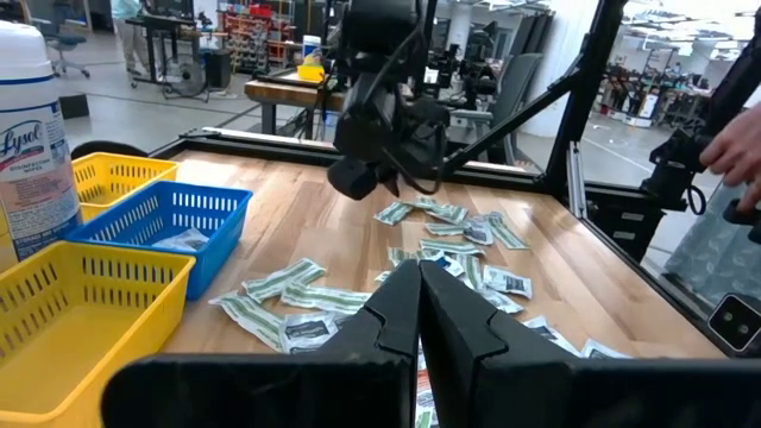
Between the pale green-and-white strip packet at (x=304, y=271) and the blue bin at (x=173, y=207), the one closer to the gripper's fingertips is the pale green-and-white strip packet.
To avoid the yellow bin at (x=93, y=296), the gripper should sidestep right.
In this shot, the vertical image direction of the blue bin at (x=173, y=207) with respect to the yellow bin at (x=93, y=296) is up.
